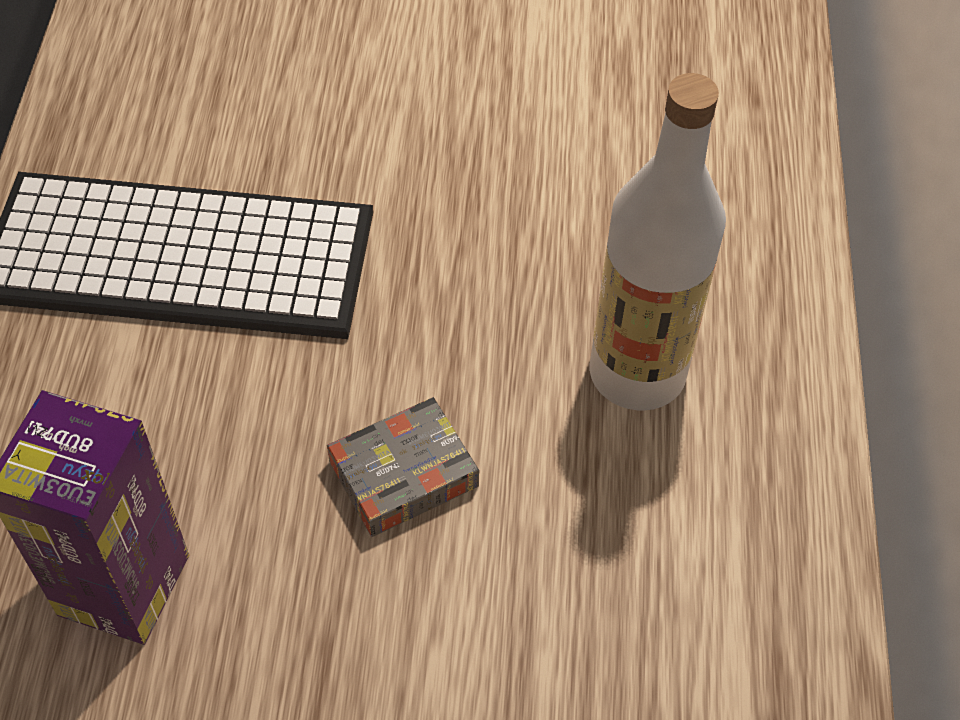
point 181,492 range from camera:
1015 mm
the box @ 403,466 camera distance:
1001 mm
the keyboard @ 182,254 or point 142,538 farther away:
The keyboard @ 182,254
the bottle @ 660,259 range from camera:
908 mm
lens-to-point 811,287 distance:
1130 mm
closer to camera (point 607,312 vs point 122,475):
Point 122,475
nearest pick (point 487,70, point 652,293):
Point 652,293
